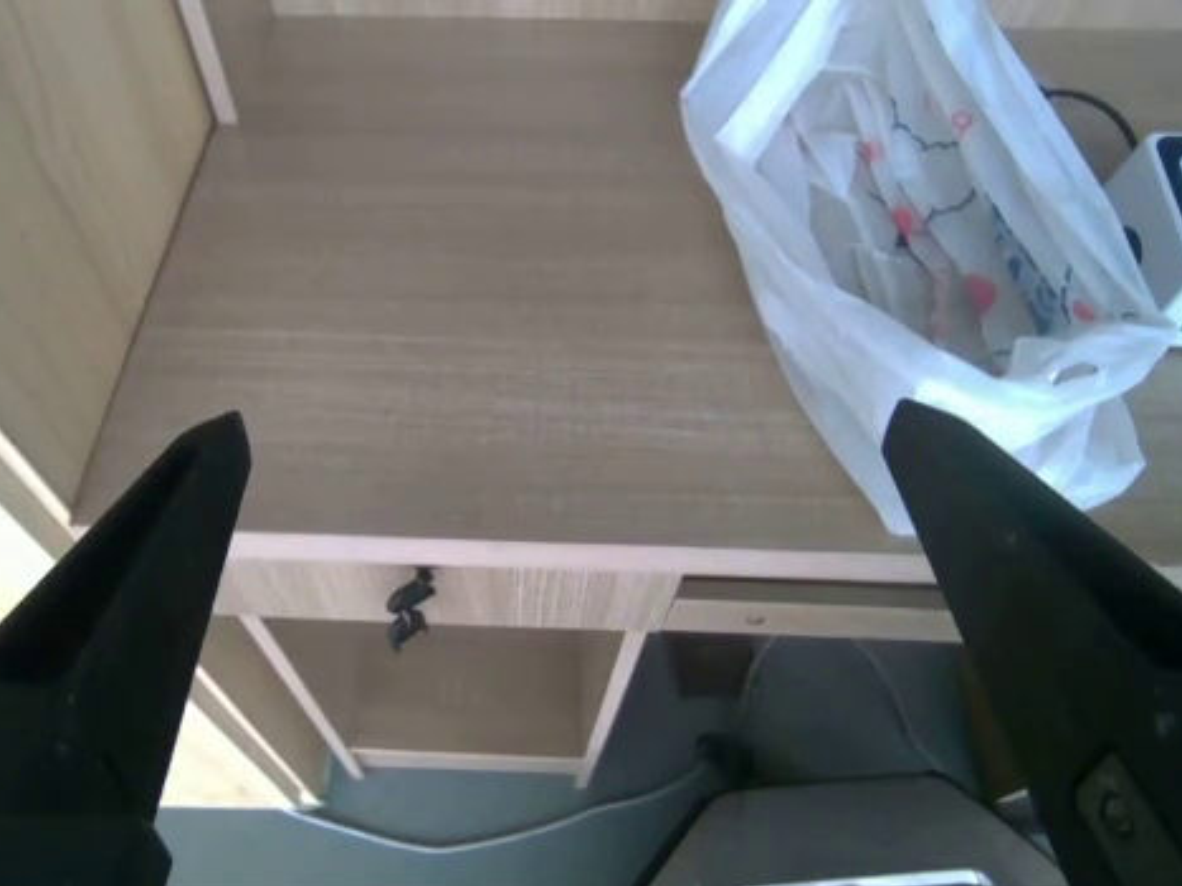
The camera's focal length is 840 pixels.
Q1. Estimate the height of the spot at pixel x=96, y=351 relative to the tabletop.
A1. It's 27 mm up.

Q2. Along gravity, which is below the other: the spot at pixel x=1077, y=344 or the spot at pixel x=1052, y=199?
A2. It's the spot at pixel x=1052, y=199.

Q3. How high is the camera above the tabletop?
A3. The camera is at 364 mm.

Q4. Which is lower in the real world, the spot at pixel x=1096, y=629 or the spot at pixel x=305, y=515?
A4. The spot at pixel x=305, y=515 is lower.

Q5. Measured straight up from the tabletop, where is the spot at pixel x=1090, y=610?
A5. Its height is 287 mm.

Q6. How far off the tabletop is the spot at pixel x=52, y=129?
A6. Its height is 122 mm.

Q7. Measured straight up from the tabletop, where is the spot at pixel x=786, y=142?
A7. Its height is 20 mm.

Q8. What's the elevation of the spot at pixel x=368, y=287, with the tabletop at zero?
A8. Its height is 0 mm.

